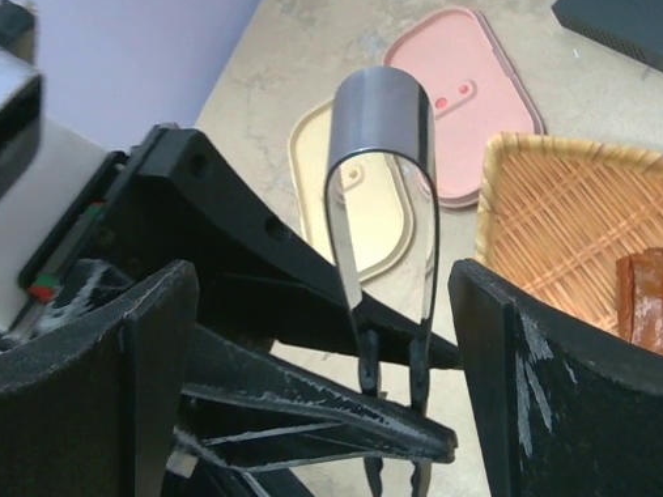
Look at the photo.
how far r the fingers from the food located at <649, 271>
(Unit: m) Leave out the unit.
0.244
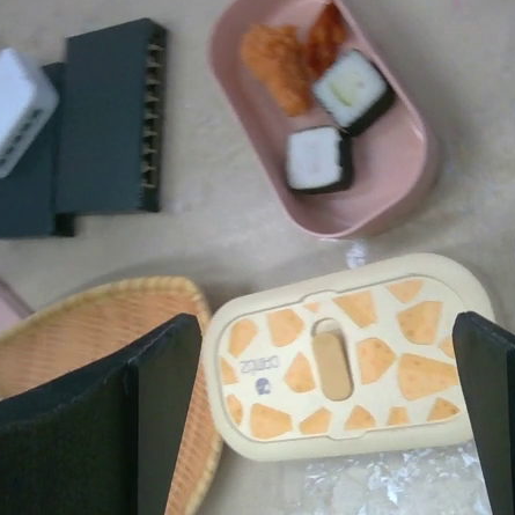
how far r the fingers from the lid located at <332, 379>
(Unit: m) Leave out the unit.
0.150
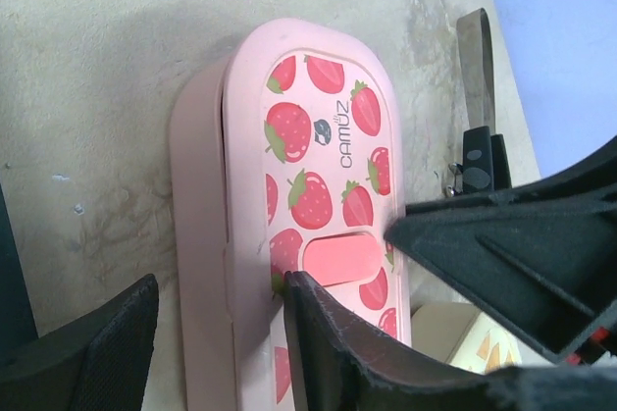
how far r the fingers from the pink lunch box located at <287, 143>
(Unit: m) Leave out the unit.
0.053
